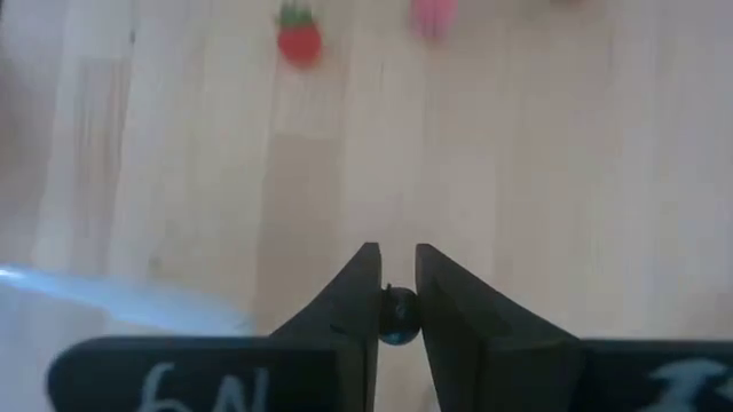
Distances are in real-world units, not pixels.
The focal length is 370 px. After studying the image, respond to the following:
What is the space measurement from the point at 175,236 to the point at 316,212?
8.8cm

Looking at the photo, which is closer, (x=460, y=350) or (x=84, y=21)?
(x=460, y=350)

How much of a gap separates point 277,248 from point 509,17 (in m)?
0.201

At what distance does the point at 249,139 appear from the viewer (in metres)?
0.229

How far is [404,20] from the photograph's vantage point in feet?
0.755

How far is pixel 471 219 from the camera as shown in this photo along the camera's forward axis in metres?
0.220

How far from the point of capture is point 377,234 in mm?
222

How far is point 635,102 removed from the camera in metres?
0.221

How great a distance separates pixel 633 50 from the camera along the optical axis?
22.3cm

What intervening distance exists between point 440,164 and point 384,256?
65 millimetres

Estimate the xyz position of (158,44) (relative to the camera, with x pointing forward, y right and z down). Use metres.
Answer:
(0.235, -0.133, -0.104)

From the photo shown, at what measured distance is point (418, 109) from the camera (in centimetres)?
22.6

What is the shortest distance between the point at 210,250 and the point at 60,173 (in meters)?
0.110

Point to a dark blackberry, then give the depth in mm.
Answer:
(397, 311), 94 mm

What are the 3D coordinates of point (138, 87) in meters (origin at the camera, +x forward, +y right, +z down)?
(0.234, -0.145, -0.076)

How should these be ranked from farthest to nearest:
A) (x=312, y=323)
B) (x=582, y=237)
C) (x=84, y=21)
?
(x=84, y=21) → (x=582, y=237) → (x=312, y=323)

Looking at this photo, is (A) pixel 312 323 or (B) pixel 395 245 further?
(B) pixel 395 245

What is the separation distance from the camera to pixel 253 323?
8.68 inches
